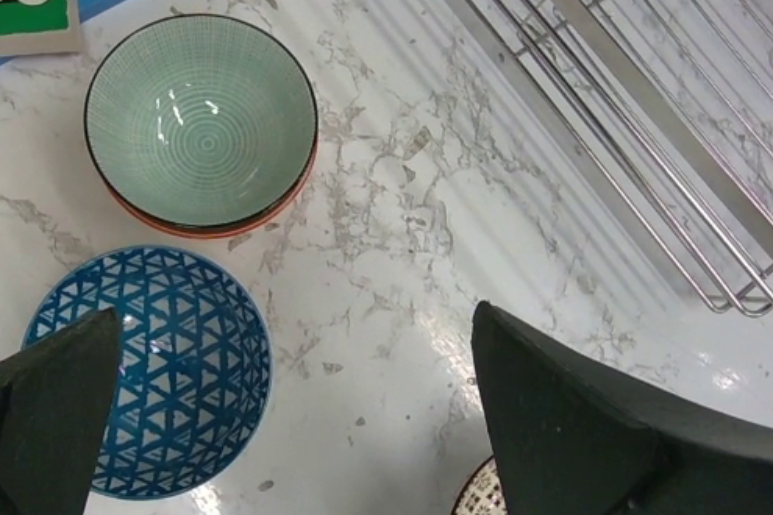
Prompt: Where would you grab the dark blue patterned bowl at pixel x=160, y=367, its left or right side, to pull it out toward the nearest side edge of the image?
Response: Left.

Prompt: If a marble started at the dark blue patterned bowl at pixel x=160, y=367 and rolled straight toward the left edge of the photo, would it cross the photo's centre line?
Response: No.

